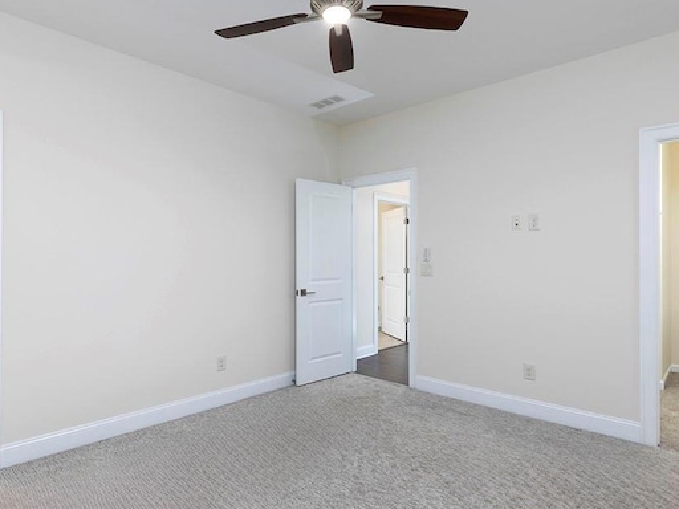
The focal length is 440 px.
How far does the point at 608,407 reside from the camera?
3188 millimetres

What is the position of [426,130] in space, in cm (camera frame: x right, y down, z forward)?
(81, -116, 418)

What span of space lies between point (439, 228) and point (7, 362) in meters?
3.39

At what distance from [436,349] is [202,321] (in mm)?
2109

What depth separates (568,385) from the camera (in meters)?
3.36

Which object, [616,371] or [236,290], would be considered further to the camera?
[236,290]

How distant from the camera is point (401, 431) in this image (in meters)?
3.20

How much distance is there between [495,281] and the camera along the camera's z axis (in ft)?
12.3

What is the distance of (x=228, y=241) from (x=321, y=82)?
5.10ft

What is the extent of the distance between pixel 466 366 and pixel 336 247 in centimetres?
173

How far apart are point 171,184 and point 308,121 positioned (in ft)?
5.76

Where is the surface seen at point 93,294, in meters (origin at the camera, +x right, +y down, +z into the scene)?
(-1.69, 0.28, 2.97)

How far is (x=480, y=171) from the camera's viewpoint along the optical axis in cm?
384

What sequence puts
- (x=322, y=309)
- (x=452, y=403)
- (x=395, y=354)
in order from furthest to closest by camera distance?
(x=395, y=354) → (x=322, y=309) → (x=452, y=403)

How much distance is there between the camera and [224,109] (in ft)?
12.5

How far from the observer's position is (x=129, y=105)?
3171 mm

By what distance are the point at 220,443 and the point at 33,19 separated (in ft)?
9.67

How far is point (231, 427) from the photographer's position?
3.24 metres

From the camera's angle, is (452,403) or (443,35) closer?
(443,35)

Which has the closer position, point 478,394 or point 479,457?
point 479,457

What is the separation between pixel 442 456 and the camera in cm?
281

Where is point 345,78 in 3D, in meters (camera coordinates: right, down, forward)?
(0.05, -1.42, 3.59)

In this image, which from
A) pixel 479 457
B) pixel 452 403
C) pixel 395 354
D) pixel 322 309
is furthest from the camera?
pixel 395 354
